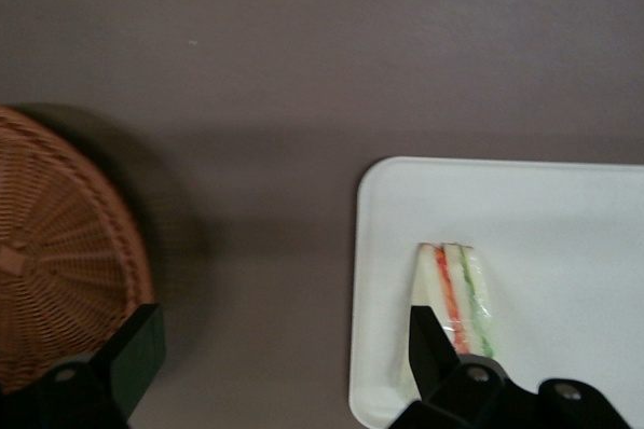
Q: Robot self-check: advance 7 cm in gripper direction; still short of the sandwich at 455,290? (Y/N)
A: Y
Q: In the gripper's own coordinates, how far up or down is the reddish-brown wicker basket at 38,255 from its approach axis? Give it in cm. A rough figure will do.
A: 5 cm down
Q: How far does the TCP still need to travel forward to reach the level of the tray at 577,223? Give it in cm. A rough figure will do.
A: About 18 cm
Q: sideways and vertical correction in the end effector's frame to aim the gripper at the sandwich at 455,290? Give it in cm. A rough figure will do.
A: 12 cm right, 7 cm down
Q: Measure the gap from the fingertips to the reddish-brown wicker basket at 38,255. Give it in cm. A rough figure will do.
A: About 32 cm
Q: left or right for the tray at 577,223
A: Right
